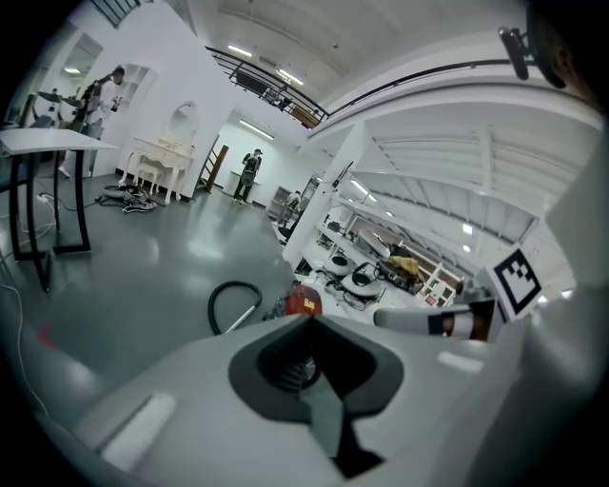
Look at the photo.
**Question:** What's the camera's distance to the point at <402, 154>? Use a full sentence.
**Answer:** The distance from the camera to the point at <402, 154> is 2.10 metres.

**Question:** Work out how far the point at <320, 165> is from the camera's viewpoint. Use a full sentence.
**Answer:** The depth at the point at <320, 165> is 5.47 metres.

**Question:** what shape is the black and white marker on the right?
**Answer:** square

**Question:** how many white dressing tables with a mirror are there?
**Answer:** just one

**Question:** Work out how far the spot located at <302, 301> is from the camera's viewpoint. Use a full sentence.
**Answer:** The depth of the spot located at <302, 301> is 0.77 metres.

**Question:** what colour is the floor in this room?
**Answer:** grey

